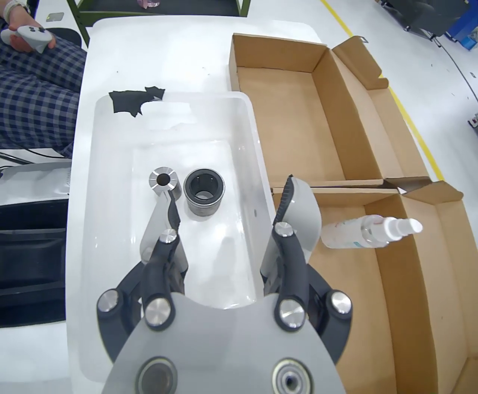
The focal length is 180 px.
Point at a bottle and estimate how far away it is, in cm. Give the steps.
Position in the image: (372, 230)
Endpoints: (371, 215), (372, 247)
Size in the image = √((372 - 371)² + (247 - 215)²) = 32 px
Real size ≈ 3.8 cm
Depth = focal length · real size / size in the image = 180 · 3.8 / 32 = 21.4 cm
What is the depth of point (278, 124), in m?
0.357
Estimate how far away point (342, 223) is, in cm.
24.9
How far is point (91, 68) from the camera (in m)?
0.347
